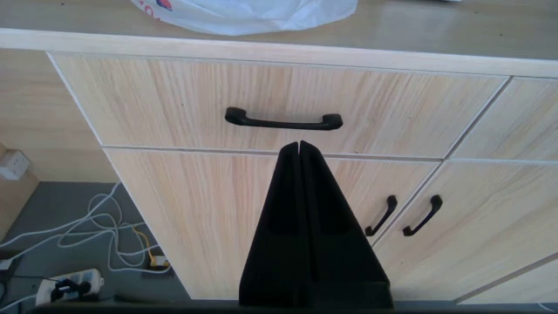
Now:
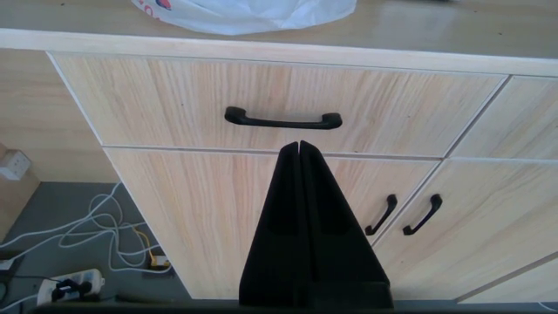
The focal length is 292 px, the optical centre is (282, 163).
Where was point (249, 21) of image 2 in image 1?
[250, 21]
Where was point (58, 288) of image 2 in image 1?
[57, 288]
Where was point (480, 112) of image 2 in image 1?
[481, 113]
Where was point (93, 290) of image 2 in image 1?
[92, 290]
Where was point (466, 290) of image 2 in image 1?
[465, 290]
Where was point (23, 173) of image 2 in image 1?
[22, 172]
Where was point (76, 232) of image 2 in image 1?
[75, 232]
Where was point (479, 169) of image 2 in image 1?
[479, 170]
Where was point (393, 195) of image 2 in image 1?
[393, 196]
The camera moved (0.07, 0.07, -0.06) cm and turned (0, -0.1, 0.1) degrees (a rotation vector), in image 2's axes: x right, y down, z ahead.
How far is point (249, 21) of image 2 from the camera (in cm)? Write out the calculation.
Same point in image 1: (250, 21)
Lens distortion: small
Without the rotation = (250, 21) rotated by (0, 0.1, -0.1) degrees = (250, 21)
Parallax in x = 250 - 249 = 1 px, too small to triangulate
Depth ≈ 23.3 cm
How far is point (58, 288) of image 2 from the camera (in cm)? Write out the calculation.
Same point in image 1: (57, 288)
Lens distortion: small
Without the rotation = (57, 288) rotated by (0, 0.1, -0.1) degrees = (58, 288)
Parallax in x = 58 - 58 = 0 px, too small to triangulate
Depth ≈ 93.0 cm
